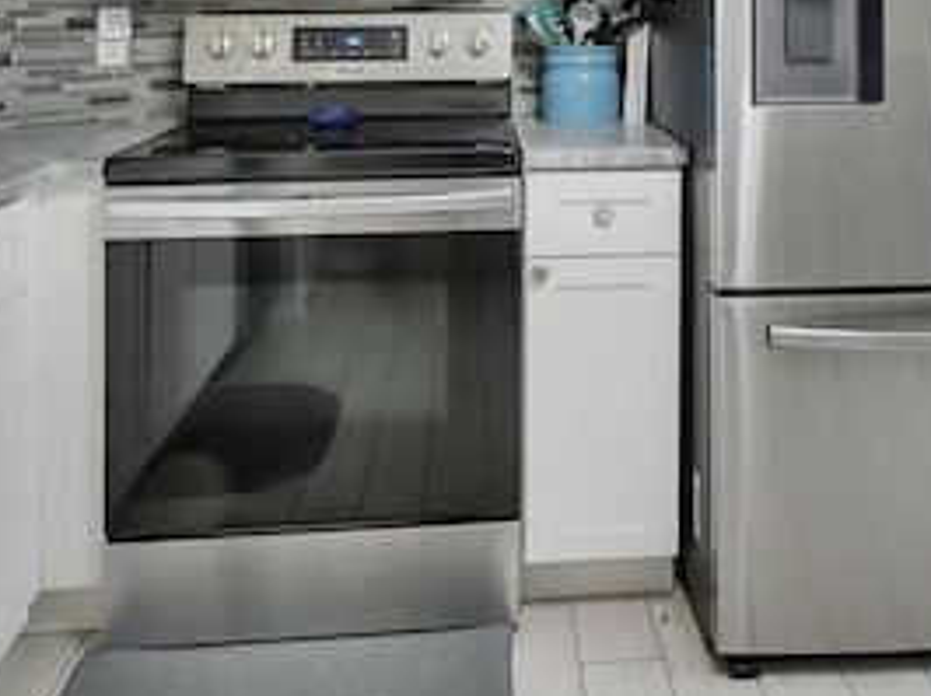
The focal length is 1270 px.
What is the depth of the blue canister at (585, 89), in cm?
298.4
